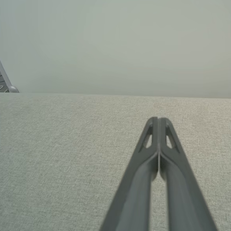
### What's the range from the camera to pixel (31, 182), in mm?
284 mm

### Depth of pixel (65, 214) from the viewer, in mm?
238 mm

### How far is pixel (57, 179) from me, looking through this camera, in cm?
28.1 cm

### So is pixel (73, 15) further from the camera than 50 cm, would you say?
yes

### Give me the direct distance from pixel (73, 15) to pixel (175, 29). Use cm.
32.7 cm

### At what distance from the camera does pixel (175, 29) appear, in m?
0.530 m

